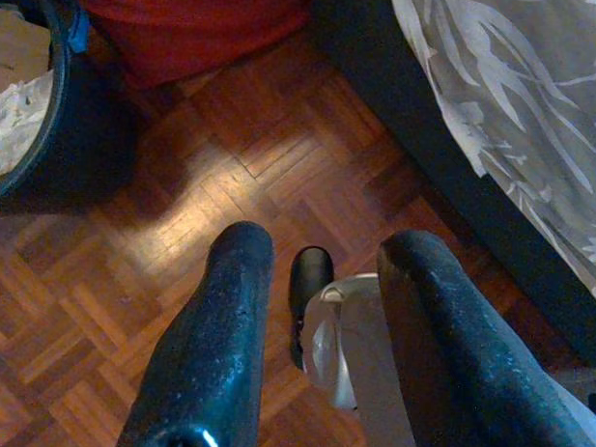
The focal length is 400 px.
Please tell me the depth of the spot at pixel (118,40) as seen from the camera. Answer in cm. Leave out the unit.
50.1
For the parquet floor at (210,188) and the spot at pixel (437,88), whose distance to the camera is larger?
parquet floor at (210,188)
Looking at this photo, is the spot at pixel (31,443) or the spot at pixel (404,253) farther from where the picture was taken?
spot at pixel (31,443)
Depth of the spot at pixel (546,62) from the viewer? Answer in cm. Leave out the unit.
31.3
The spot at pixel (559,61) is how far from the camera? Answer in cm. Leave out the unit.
30.4
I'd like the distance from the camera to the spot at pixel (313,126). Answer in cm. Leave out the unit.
65.0
